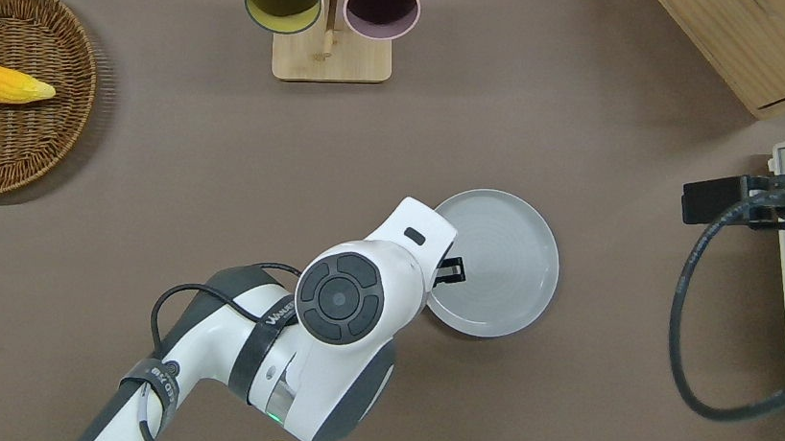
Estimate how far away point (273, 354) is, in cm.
54.8
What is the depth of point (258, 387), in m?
0.55
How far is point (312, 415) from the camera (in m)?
0.53
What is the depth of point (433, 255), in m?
0.64
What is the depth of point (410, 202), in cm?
66.0
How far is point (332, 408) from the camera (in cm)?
53.1
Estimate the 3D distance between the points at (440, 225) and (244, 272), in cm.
19.2
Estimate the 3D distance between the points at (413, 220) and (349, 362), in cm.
17.4
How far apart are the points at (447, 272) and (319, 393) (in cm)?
25.4
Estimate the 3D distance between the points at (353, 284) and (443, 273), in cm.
25.2
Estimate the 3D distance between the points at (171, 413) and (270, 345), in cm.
9.1
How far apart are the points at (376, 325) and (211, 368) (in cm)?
16.1
